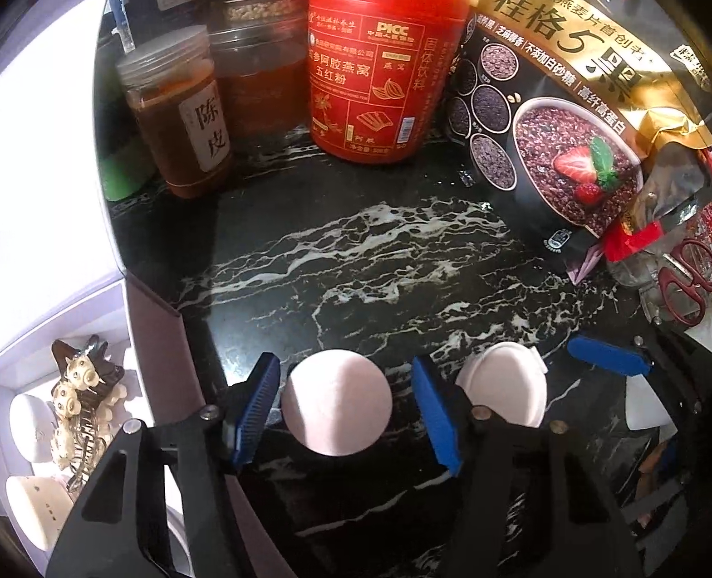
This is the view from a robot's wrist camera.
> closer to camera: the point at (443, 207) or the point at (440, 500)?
When the point at (443, 207) and the point at (440, 500) are compared by distance to the camera, the closer is the point at (440, 500).
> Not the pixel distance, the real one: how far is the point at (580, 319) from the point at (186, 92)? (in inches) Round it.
Going straight from the point at (580, 319) to the point at (186, 92) covers 13 in.
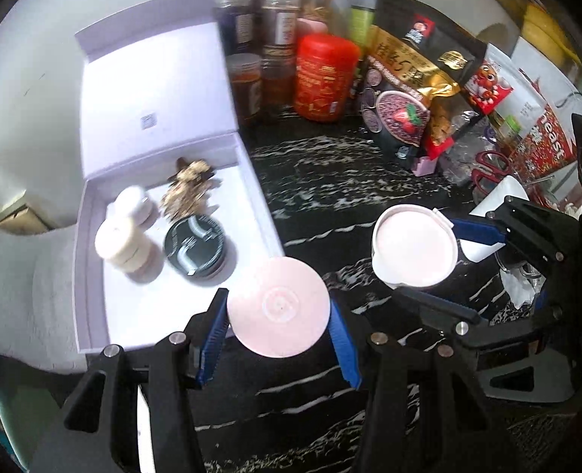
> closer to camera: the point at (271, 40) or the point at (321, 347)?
When the point at (271, 40) and the point at (321, 347) are compared by distance to the camera, the closer is the point at (321, 347).
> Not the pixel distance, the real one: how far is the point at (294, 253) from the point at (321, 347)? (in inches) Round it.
Going straight from the point at (294, 253) to the point at (321, 347) covers 4 in.
